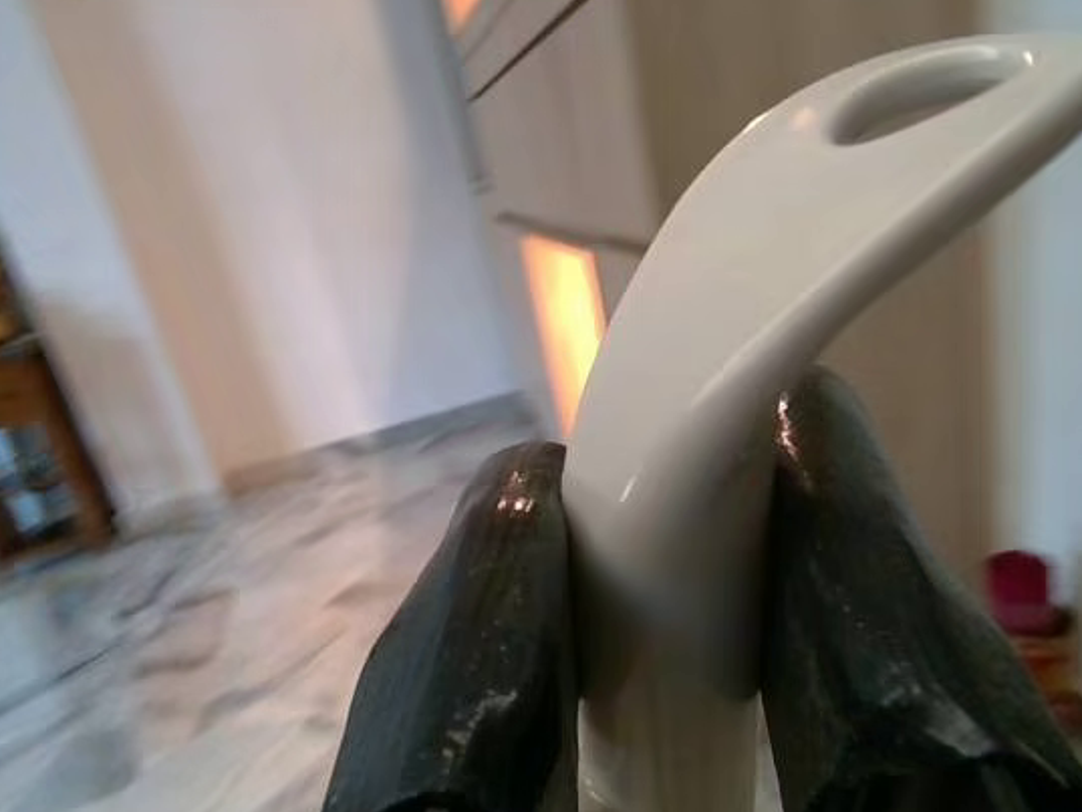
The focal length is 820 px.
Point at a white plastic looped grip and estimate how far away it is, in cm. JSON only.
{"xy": [667, 543], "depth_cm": 6.8}
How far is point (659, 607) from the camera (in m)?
0.07
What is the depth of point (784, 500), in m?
0.07
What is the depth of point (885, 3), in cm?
95.5
